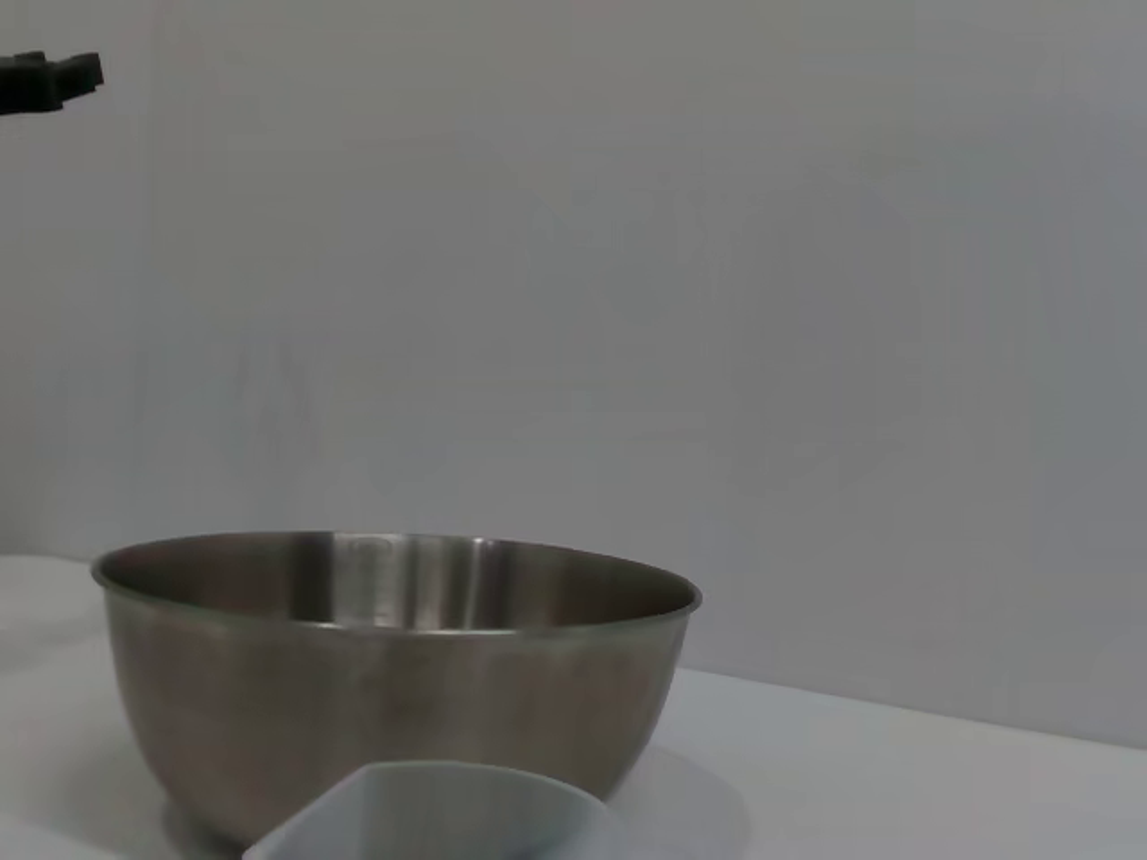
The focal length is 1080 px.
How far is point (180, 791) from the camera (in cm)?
36.7
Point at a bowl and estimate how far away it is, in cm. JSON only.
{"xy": [289, 662], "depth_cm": 33.8}
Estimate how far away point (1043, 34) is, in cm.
57.6
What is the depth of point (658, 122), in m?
0.663
